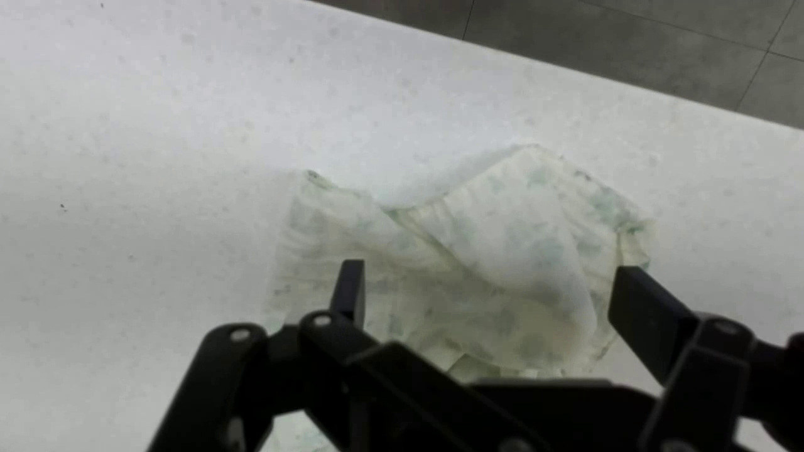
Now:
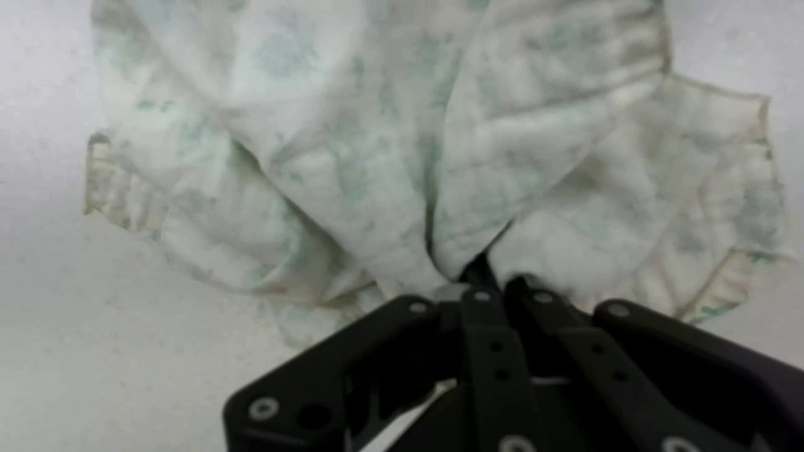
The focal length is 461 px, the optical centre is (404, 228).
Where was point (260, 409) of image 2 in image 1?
on the gripper
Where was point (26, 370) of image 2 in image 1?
out of view
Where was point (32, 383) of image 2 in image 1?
out of view
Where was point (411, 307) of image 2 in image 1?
on the gripper
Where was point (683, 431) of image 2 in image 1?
on the gripper
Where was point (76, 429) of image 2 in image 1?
out of view
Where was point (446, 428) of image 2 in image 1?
on the gripper
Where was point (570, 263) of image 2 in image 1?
out of view
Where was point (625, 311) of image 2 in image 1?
on the gripper
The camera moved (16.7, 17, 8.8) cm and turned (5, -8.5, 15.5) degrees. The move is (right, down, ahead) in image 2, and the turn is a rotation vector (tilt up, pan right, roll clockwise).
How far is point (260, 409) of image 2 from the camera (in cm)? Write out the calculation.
In image 1: it moves with the camera, so can't triangulate
Estimated depth ≈ 8.5 cm
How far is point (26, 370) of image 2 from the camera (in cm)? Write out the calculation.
In image 1: out of view, so can't triangulate
Estimated depth ≈ 24.3 cm
